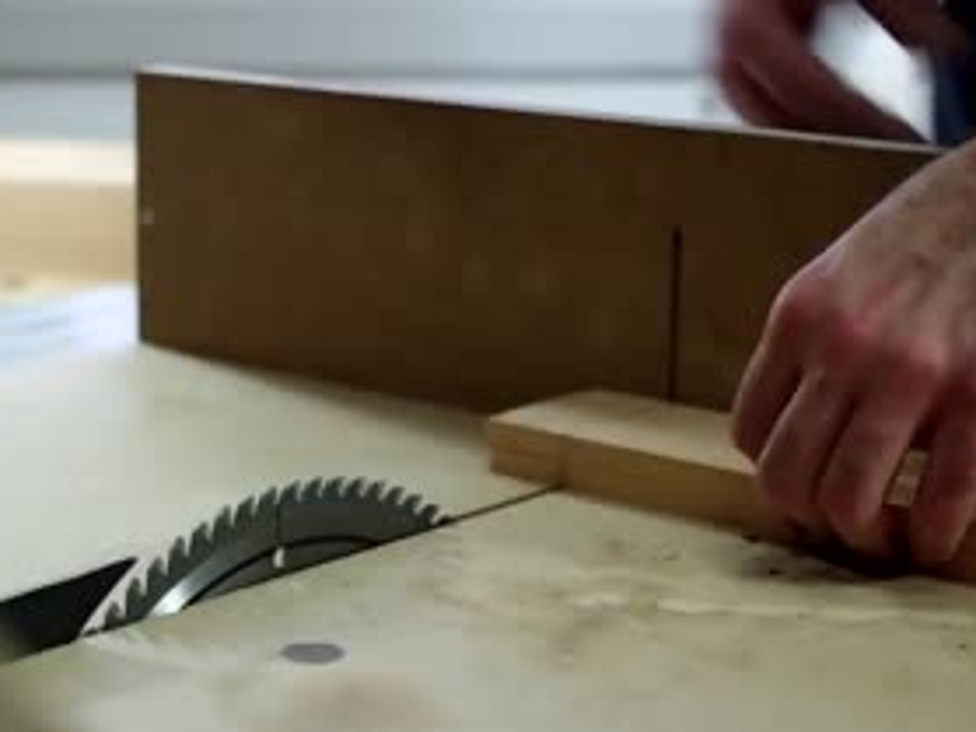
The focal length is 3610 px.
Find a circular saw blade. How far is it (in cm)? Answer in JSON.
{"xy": [267, 544], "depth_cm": 164.8}
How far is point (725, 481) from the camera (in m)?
1.72
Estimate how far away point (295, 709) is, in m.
1.51
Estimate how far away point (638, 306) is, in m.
1.84
